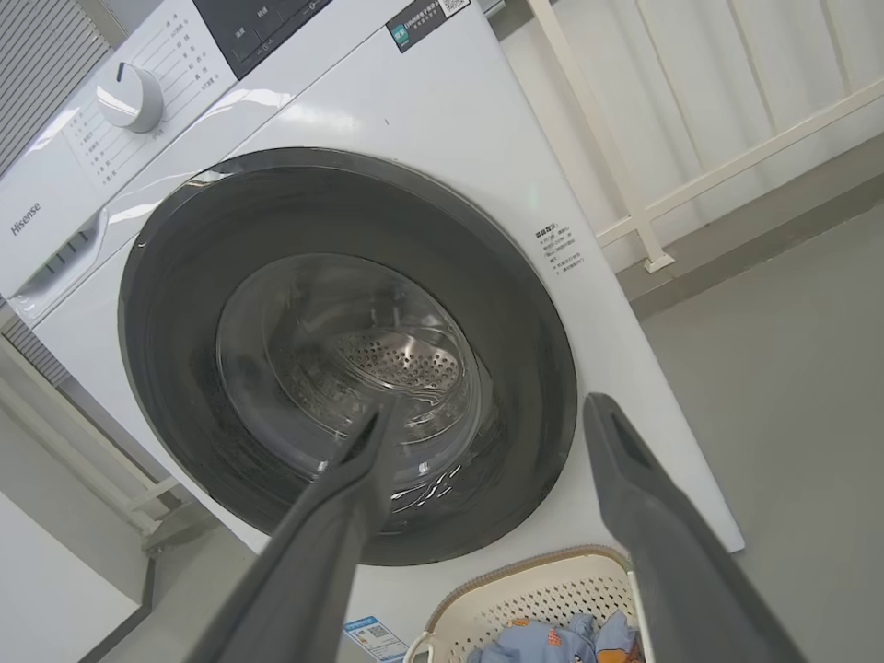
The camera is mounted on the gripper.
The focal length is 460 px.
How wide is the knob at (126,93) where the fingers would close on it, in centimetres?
5.5 cm
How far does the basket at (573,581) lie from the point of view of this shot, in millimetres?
566 mm
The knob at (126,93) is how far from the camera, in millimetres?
376 mm
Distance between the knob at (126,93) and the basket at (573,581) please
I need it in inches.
26.8 in
